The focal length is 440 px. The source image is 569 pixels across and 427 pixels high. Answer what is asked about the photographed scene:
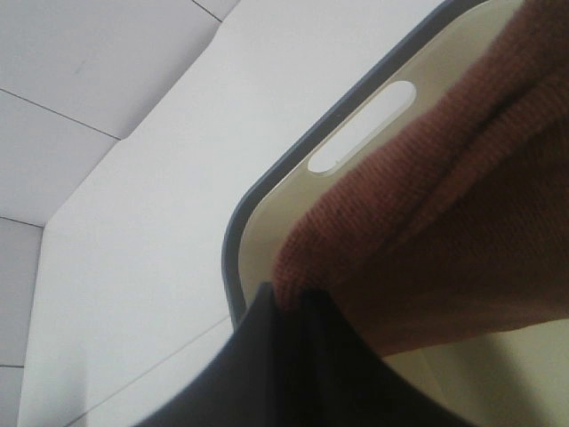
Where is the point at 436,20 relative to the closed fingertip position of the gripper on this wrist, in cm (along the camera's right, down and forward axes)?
(10.8, -15.7, 19.7)

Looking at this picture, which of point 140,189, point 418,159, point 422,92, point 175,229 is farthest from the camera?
point 140,189

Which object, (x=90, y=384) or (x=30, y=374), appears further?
(x=30, y=374)

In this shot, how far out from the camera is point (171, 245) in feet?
2.65

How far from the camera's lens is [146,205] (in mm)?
930

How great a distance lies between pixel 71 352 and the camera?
926 millimetres

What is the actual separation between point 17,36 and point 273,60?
19.04 inches

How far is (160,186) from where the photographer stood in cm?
91.6

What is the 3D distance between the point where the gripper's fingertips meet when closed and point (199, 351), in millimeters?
578

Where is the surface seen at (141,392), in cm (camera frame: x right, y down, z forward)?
(-22.7, 30.8, 71.2)

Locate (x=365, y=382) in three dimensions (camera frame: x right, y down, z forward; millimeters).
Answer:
(13, 30, 72)

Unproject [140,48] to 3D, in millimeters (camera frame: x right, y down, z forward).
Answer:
(-294, -306, 915)

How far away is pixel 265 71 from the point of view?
2.612ft

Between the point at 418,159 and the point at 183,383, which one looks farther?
the point at 183,383

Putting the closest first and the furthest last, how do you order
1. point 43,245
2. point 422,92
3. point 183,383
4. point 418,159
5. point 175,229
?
point 418,159, point 422,92, point 183,383, point 175,229, point 43,245

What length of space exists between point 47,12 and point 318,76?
52.4cm

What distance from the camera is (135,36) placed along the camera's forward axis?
89.3cm

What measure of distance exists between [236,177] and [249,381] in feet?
2.21

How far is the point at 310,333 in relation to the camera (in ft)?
0.30

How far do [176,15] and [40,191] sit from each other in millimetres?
611

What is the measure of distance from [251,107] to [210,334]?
1.275 feet

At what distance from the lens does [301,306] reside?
102 millimetres

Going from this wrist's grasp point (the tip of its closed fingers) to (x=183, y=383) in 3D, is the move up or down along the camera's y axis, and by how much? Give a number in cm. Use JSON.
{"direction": "down", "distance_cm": 23.7}

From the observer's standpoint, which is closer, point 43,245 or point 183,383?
point 183,383

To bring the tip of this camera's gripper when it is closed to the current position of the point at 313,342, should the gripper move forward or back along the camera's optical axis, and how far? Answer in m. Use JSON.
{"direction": "back", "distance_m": 0.033}

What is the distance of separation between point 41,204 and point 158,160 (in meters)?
0.46

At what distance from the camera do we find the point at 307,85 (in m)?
0.70
